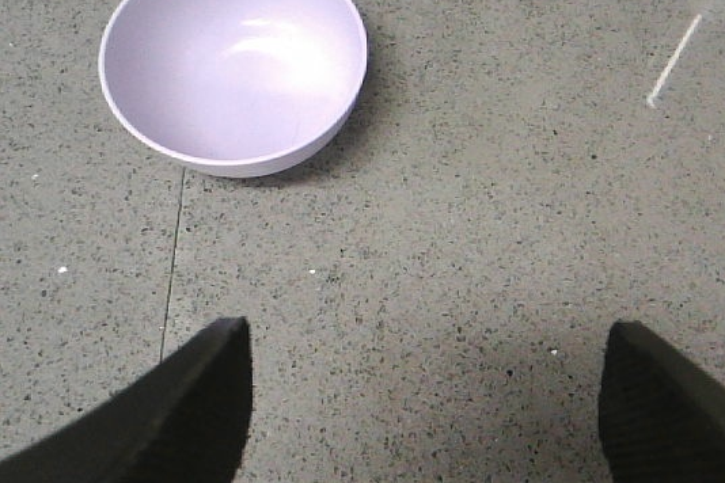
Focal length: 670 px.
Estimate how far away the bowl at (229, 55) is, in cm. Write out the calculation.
Real size ≈ 13.5 cm
Opposite edges: (121, 1), (347, 114)
Size in the image = √((347 - 121)² + (114 - 1)²) = 253 px
Distance = focal length × real size / size in the image = 670 × 13.5 / 253 = 35.8 cm
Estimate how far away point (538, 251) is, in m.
0.37
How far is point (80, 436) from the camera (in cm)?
7.8
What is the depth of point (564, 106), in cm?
41.4
